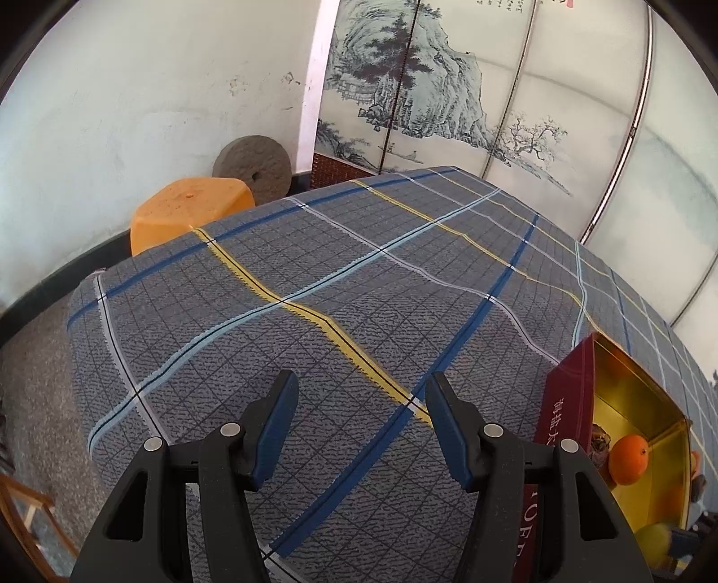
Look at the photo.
From the camera, how far is pixel [372, 273]? No need to be exact. Use a full sentence. Pixel [372, 273] appears at a camera distance of 219 mm.
How far off is pixel [371, 345] from whoever took this picture? No need to be exact. Use a full sentence. The distance between the lens and pixel [371, 345] is 159 mm.
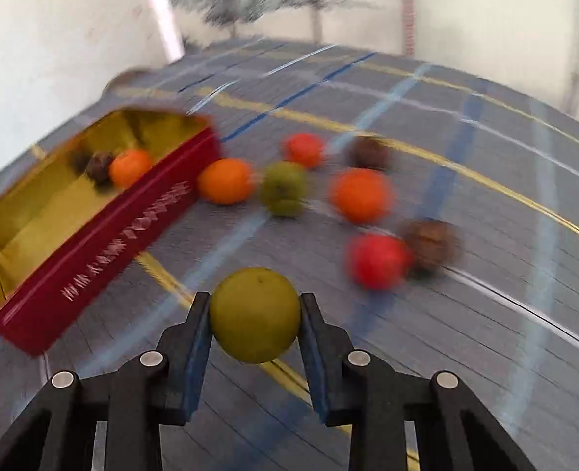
From the camera, how far is pixel [208, 198]? No need to be exact. Use a full sentence. Pixel [208, 198] appears at a camera distance of 223 mm.
How far off is pixel [203, 198] from whoever took this picture? No need to be exact. Use a full sentence. The distance between the lens and pixel [203, 198] is 240 mm.
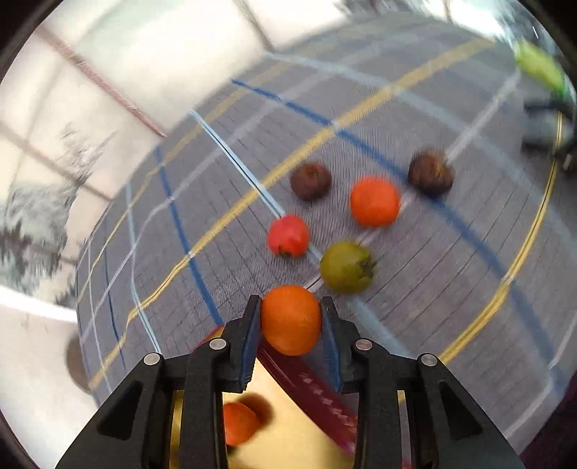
From the camera, how far is pixel [403, 183]? No need to be exact. Use a full sentence. Pixel [403, 183] appears at a camera distance of 159 mm.
How far off is pixel [430, 95] from whoever took this picture? No need to be exact. Use a full sentence. The distance between the lens and pixel [430, 95] is 173 mm.
